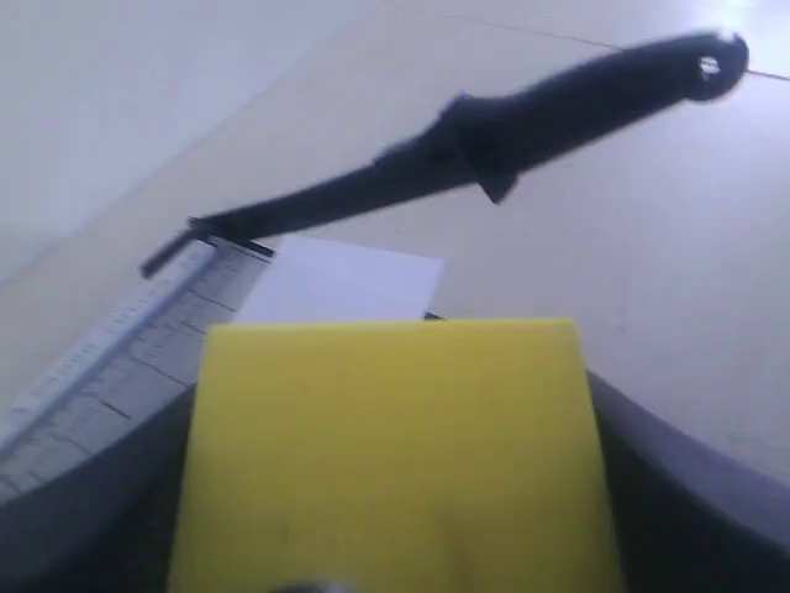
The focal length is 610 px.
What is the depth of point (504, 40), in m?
0.590
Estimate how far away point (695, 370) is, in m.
0.331
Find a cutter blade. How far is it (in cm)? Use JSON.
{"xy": [519, 130], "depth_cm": 21.4}
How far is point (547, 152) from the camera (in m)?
0.214
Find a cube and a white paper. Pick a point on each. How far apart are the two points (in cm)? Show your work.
Cube: pixel (389, 457), depth ≈ 8.9 cm
White paper: pixel (352, 281), depth ≈ 35.5 cm
Difference in the image plane ≈ 3.1 cm
Depth difference = 35.5 − 8.9 = 26.6 cm
Straight-line distance = √(difference in the image plane² + depth difference²) = √(3.1² + 26.6²) = 26.8 cm
